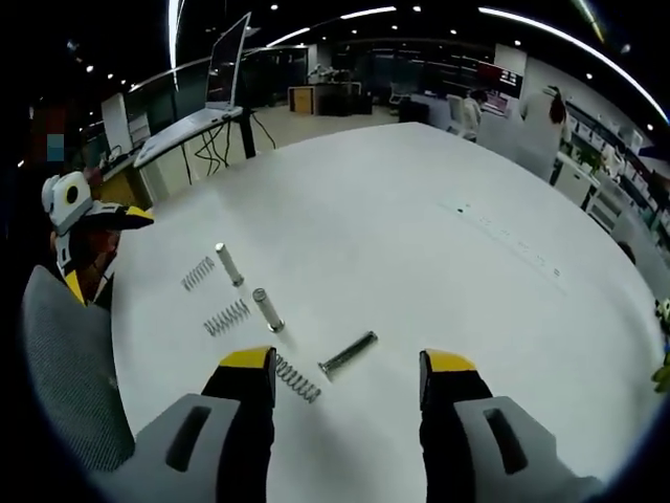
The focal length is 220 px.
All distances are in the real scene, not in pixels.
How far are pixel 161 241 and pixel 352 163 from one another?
0.428m

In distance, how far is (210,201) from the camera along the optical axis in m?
0.376

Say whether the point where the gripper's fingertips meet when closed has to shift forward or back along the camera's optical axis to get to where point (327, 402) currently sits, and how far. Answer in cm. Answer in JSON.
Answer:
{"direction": "forward", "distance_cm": 3.3}

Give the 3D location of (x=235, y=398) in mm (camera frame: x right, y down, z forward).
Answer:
(-39, 52, 61)

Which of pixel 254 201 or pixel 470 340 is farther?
pixel 254 201

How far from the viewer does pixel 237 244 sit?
0.956 ft

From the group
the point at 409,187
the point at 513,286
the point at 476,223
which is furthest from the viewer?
the point at 409,187

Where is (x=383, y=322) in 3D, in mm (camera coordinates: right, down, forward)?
(40, 67, 214)

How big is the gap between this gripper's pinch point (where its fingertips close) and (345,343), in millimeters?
76

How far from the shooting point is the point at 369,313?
22.1 centimetres

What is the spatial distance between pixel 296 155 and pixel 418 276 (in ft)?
1.432

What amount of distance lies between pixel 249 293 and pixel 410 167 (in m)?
0.438

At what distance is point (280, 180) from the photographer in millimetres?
419

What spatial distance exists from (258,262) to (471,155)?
70.8 centimetres

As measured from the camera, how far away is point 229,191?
401 millimetres

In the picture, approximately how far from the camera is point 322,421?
147mm

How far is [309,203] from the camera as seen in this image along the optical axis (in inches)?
14.07

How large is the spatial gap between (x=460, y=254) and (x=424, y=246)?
0.054m

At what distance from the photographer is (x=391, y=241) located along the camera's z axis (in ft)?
0.971

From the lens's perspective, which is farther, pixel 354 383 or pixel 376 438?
pixel 354 383

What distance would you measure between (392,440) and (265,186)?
445mm

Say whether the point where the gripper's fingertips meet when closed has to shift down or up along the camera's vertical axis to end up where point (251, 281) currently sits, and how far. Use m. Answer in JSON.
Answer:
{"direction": "up", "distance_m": 0.032}

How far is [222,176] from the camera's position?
456 mm

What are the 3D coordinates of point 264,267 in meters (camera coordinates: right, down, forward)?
(-0.098, 0.015, 0.263)

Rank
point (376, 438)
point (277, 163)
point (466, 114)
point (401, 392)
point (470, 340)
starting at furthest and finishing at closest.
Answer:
point (466, 114), point (277, 163), point (470, 340), point (401, 392), point (376, 438)

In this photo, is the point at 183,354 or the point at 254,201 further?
the point at 254,201

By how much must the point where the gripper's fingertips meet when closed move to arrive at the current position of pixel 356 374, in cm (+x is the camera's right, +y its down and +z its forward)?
(0.8, 4.4, 5.2)
